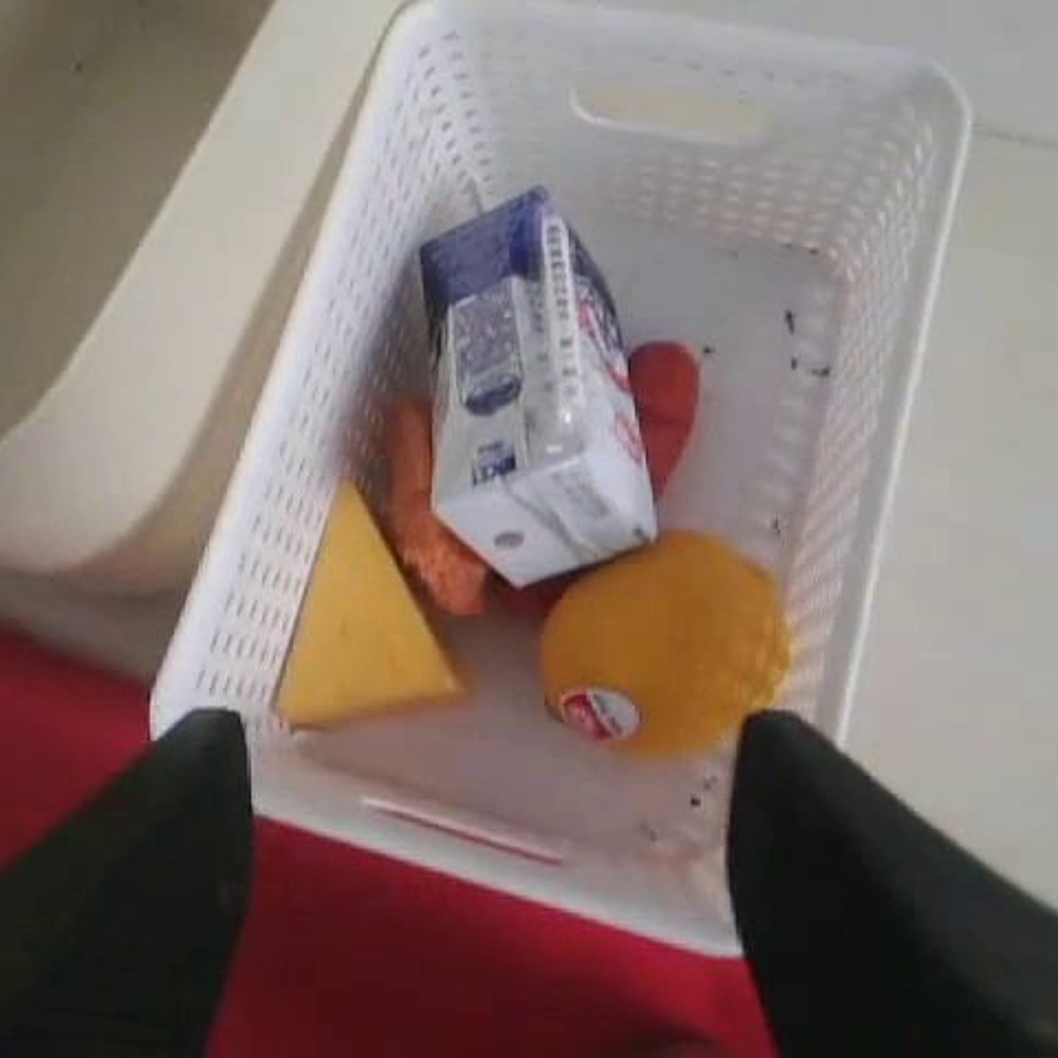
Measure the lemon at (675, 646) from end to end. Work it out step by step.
Real span ≈ 6.4 cm
Edges: (554, 712), (777, 591)
Span in the image = √((777 − 554)² + (712 − 591)²) = 254 px
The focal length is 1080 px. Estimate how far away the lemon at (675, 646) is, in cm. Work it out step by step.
Distance = focal length × real span ÷ span in the image = 1080 × 6.4 ÷ 254 = 27.2 cm
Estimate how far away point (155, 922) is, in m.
0.089
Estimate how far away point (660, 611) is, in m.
0.269
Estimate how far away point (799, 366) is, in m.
0.331
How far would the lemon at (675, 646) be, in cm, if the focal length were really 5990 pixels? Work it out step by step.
Distance = focal length × real span ÷ span in the image = 5990 × 6.4 ÷ 254 = 150.9 cm
